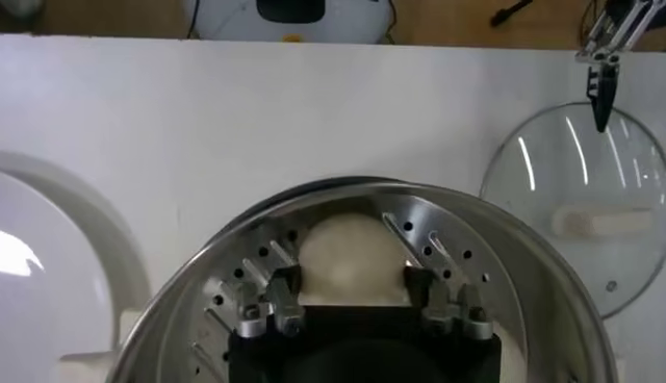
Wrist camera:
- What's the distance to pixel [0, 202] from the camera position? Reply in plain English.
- The distance from the camera to pixel [0, 202] is 33.4 centimetres.
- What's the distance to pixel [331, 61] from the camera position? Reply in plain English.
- The distance from the camera to pixel [331, 61] is 39.3 centimetres.
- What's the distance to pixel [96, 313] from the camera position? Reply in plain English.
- The distance from the camera to pixel [96, 313] is 33.6 centimetres.
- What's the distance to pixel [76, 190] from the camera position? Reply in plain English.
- The distance from the camera to pixel [76, 190] is 35.2 centimetres.
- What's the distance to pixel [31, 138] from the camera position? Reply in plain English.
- The distance from the camera to pixel [31, 138] is 34.4 centimetres.
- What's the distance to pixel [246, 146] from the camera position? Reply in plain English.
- The distance from the camera to pixel [246, 146] is 37.8 centimetres.
